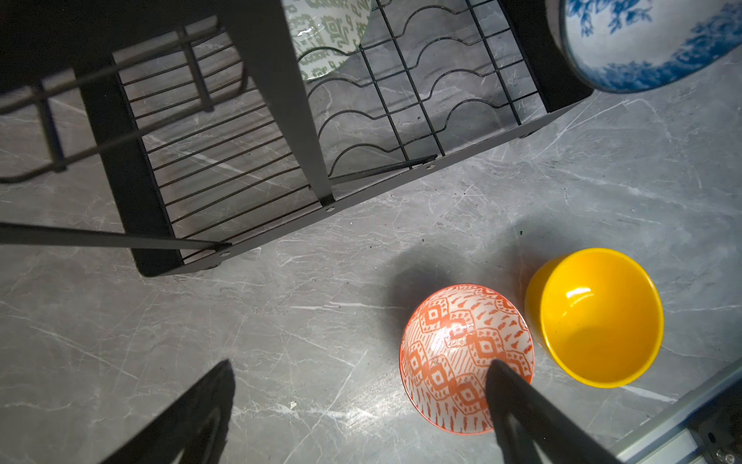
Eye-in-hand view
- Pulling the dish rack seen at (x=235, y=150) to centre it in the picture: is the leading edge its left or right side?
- Right.
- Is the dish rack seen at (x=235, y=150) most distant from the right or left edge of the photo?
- Right.
